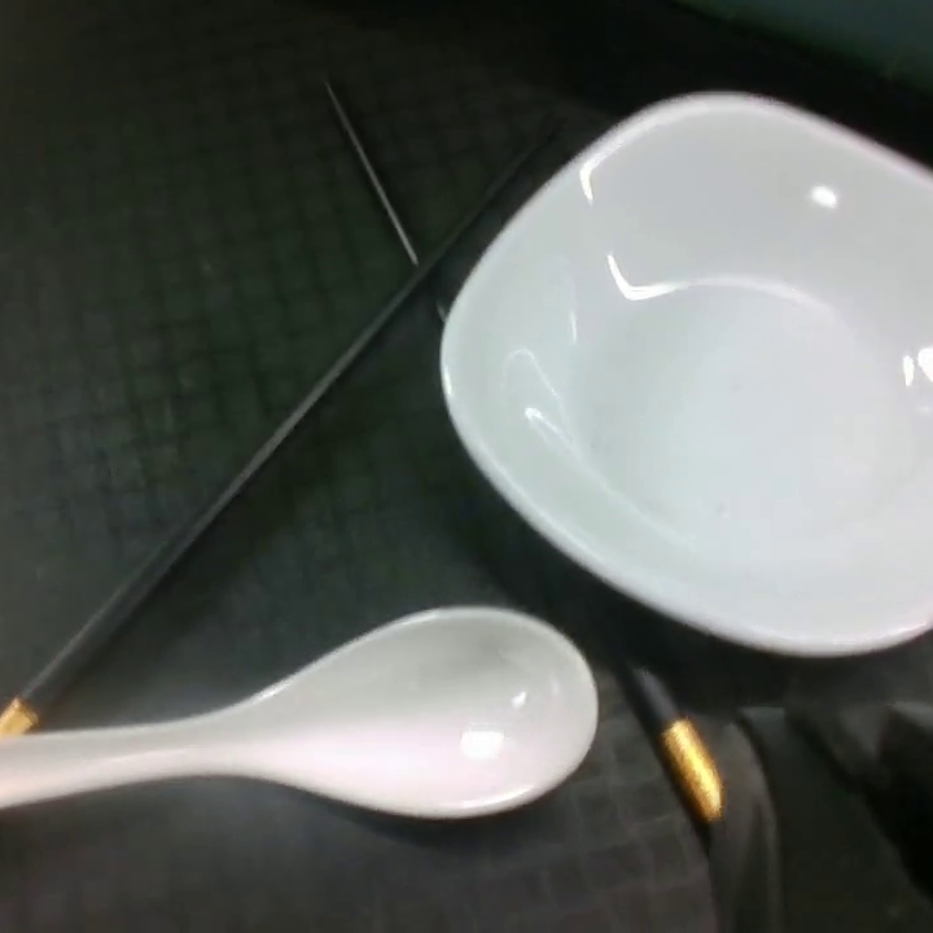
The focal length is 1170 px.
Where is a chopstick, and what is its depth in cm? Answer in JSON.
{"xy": [97, 633], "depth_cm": 26.9}
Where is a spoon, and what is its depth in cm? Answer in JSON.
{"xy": [432, 723], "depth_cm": 24.1}
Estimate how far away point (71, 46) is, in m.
0.350
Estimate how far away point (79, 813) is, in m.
0.252
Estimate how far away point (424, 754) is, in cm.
23.9
